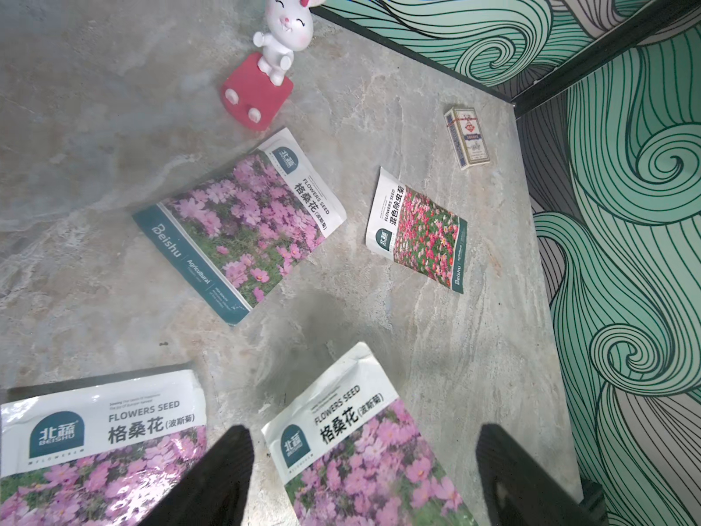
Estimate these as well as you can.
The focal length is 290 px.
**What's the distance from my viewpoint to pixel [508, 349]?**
0.451 m

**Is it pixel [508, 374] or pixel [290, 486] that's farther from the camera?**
Pixel [508, 374]

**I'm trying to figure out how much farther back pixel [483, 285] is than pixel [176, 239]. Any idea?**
0.188 m

